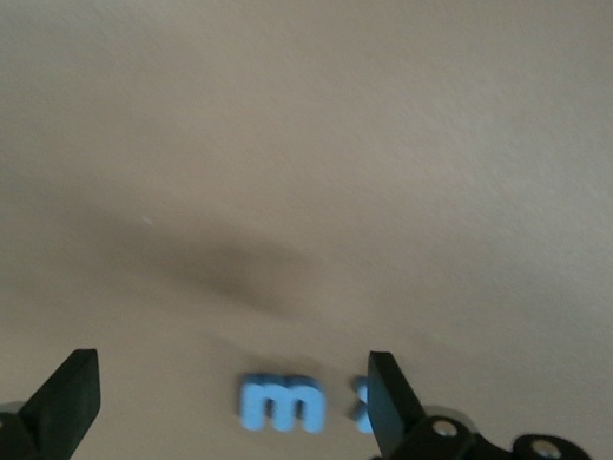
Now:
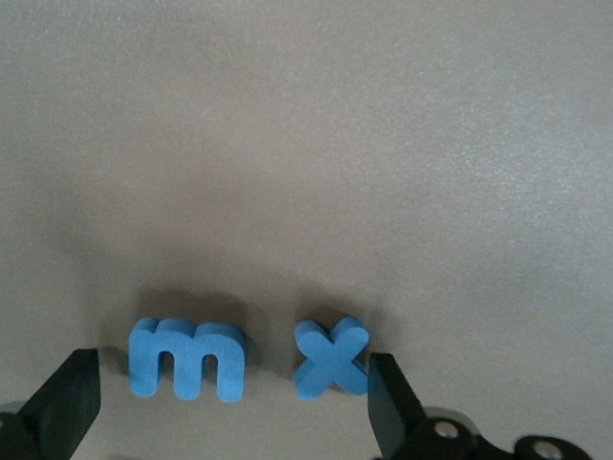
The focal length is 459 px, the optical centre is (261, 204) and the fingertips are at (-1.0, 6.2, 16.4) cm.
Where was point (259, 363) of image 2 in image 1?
[333, 404]
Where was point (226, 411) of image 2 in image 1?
[309, 438]
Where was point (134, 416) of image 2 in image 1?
[243, 444]
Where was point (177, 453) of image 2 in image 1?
out of view
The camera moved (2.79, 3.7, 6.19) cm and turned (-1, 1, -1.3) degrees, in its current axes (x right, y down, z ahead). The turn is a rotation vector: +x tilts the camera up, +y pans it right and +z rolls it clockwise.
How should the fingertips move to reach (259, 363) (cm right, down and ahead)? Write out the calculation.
Match in image 1: (333, 404)
Lens distortion: small
Corrected for the turn = (333, 404) rotated by (1, -1, 1.3) degrees = (320, 396)
Parallax in x = 320 − 259 = 61 px
Pixels from centre = 320 − 261 = 59 px
Depth = (focal length × move right − pixels from centre × move ahead) ÷ parallax = (459 × 2.79 − 59 × 6.19) ÷ 61 = (1280.61 − 365.21) ÷ 61 = 915.4 ÷ 61 = 15.0 cm
Right of the camera = (x − centre x) × depth ÷ focal length = (259 − 261) × 15.0 ÷ 459 = -0.1 cm
Down from the camera = (y − centre y) × depth ÷ focal length = (363 − 204) × 15.0 ÷ 459 = 5.2 cm
From the fingertips = (right, down, depth) − fingertips = (-0.1, 5.2, 15.0) − (-1.0, 6.2, 16.4) = (0.9, -1.0, -1.4) cm
Between the fingers? maybe
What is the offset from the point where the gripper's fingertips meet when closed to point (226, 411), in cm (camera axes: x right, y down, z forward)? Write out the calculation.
Match in image 1: (309, 438)
Lens distortion: small
Corrected for the turn = (309, 438) rotated by (1, -1, 1.3) degrees = (295, 429)
Parallax in x = 295 − 226 = 69 px
Pixels from centre = 295 − 261 = 34 px
Depth = (focal length × move right − pixels from centre × move ahead) ÷ parallax = (459 × 2.79 − 34 × 6.19) ÷ 69 = (1280.61 − 210.46) ÷ 69 = 1070.15 ÷ 69 = 15.5 cm
Right of the camera = (x − centre x) × depth ÷ focal length = (226 − 261) × 15.5 ÷ 459 = -1.2 cm
Down from the camera = (y − centre y) × depth ÷ focal length = (411 − 204) × 15.5 ÷ 459 = 7.0 cm
From the fingertips = (right, down, depth) − fingertips = (-1.2, 7.0, 15.5) − (-1.0, 6.2, 16.4) = (-0.2, 0.8, -0.9) cm
Between the fingers? yes
